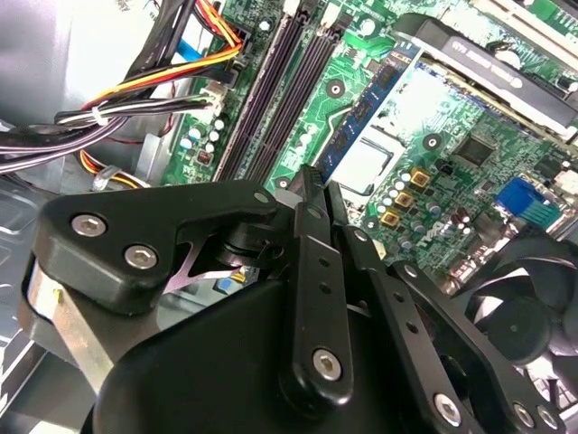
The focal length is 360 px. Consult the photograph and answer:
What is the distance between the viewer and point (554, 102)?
15.6 cm

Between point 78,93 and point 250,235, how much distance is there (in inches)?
8.50

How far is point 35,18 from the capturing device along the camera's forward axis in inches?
9.00

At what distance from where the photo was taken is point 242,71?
220mm

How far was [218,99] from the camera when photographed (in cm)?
21.0

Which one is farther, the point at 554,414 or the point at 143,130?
the point at 143,130

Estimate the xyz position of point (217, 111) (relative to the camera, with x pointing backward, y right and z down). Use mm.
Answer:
(-215, -42, -61)

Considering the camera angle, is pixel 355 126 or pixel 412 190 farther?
pixel 412 190

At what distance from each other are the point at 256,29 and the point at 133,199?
0.161 metres

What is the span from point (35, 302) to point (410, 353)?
8.2 centimetres

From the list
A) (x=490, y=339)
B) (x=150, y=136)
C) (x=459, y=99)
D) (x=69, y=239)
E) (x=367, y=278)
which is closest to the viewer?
(x=69, y=239)

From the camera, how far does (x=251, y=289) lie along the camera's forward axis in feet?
0.279

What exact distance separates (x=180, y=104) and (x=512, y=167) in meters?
0.224

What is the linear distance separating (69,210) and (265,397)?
0.054m

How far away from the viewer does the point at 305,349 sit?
0.065m

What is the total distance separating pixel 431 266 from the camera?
296mm

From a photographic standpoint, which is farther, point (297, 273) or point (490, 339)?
point (490, 339)

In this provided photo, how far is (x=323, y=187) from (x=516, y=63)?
151 mm

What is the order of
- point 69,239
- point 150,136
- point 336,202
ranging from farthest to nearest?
point 150,136 > point 336,202 > point 69,239

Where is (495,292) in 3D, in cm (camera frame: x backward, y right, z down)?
(-22.1, 12.9, 4.9)

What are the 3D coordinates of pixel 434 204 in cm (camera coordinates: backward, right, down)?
(-26.1, 10.8, -0.7)

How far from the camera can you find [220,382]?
6.1 cm

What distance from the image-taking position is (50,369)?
9.09 inches
